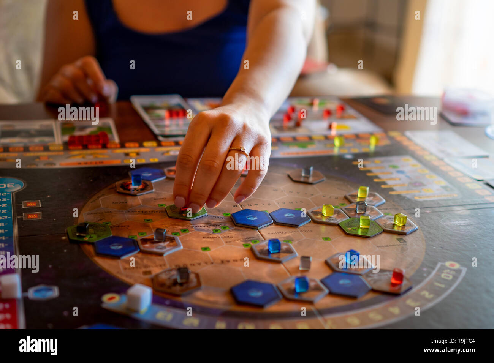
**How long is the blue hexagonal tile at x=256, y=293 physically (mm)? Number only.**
39

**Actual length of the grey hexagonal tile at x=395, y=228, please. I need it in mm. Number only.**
39

